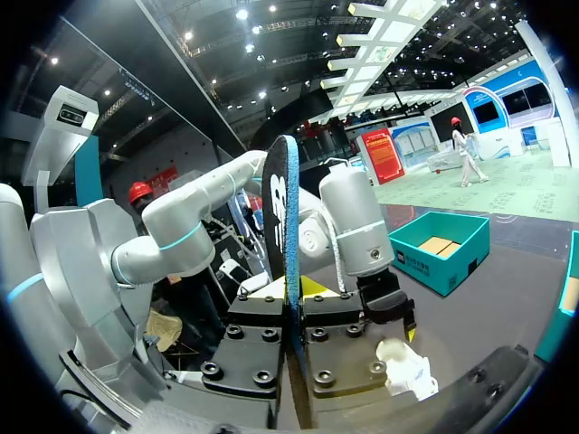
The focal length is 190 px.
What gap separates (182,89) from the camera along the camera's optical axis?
4.29m

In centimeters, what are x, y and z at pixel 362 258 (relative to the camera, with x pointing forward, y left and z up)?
(29.1, -11.1, -8.1)

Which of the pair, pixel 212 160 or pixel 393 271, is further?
pixel 212 160

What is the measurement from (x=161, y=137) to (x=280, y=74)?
5.25 metres

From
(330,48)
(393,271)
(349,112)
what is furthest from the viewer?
(349,112)

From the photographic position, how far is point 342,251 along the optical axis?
12.50 inches

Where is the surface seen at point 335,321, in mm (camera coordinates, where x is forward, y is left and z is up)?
(76, -19, -52)

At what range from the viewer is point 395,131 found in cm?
644.7

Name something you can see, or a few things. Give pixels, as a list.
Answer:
- insole (289, 227)

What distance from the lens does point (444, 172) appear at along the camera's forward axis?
15.365 ft

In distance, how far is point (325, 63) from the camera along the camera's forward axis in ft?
17.21

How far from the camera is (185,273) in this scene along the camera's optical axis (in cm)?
36.7

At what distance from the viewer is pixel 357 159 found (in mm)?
7427

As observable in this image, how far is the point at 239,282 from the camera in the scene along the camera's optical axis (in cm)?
210.3

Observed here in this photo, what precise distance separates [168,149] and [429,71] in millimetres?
11666

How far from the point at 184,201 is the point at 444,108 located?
301.83 inches

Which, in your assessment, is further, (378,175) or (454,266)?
(378,175)

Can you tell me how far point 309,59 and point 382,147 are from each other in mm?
4235
